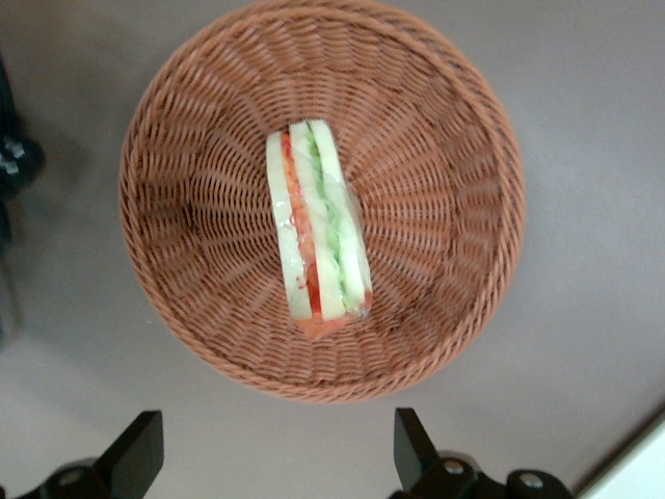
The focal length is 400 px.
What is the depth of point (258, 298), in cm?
35.7
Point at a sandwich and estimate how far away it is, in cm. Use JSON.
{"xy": [315, 230], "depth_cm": 25.1}
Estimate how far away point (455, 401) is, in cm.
37.5
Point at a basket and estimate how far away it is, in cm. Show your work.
Pixel: (458, 126)
Edges: (120, 201), (524, 201)
Size in the image = 524 − 120 = 404 px
Real size ≈ 29.0 cm
Distance = focal length × real size / size in the image = 400 × 29.0 / 404 = 28.7 cm
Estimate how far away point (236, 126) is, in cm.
32.1
